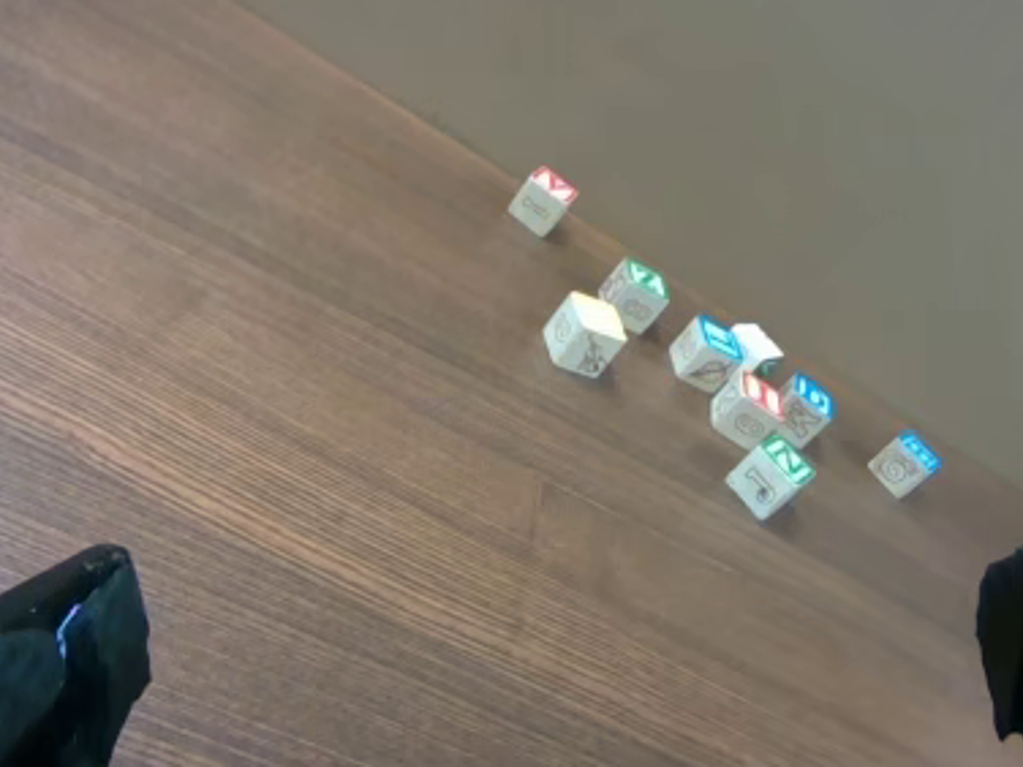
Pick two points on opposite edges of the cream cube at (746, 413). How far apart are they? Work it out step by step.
Actual size: about 3.8 cm
Endpoints: (726, 437), (768, 387)
Size in pixels = sqrt((768 - 726)^2 + (437 - 387)^2) = 65 px
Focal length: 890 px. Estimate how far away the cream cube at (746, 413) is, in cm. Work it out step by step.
Depth = focal length * actual size / size in pixels = 890 * 3.8 / 65 = 52.0 cm
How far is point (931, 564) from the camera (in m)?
0.541
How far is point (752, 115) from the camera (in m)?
0.599
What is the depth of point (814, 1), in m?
0.562
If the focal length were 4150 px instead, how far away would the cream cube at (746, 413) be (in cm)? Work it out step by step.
Depth = focal length * actual size / size in pixels = 4150 * 3.8 / 65 = 242.6 cm
